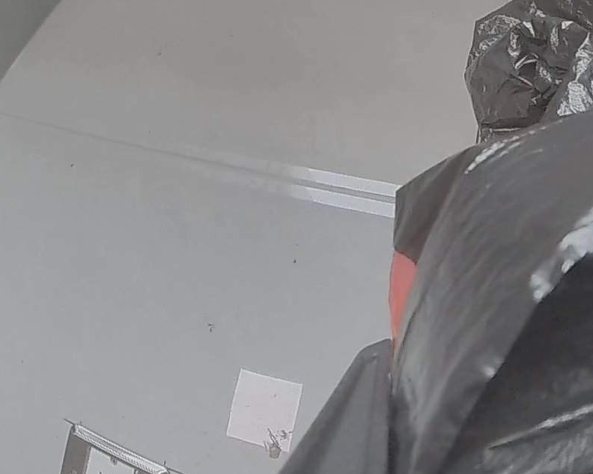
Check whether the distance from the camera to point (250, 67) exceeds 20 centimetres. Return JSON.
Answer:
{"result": true}
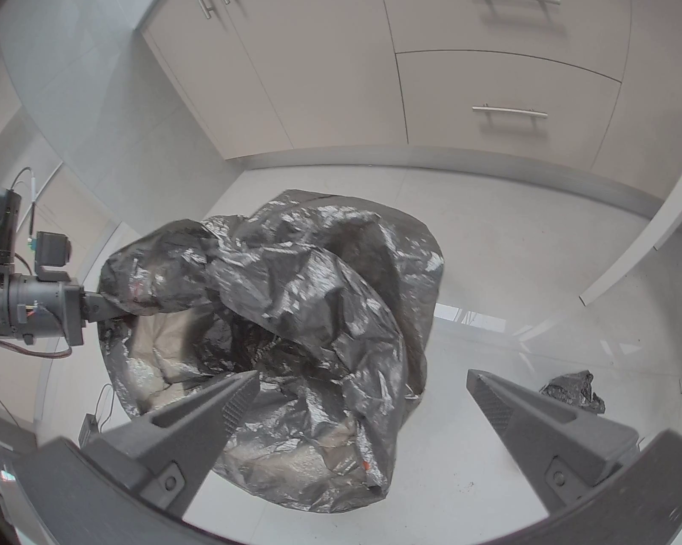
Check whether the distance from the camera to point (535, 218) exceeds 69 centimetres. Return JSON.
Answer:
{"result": false}
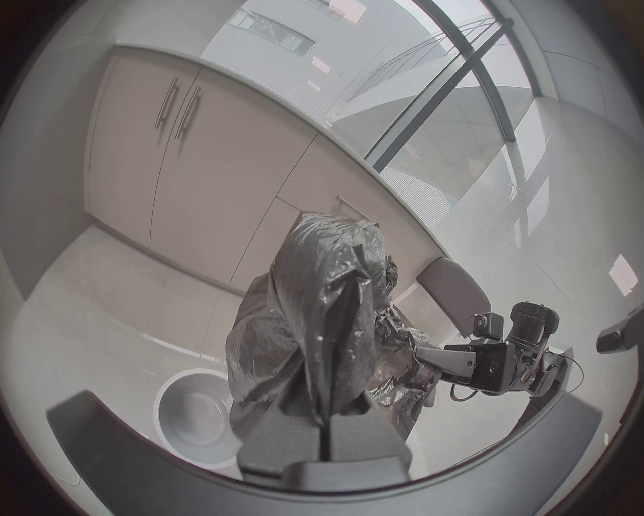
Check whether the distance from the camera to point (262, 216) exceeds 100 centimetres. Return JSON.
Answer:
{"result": false}
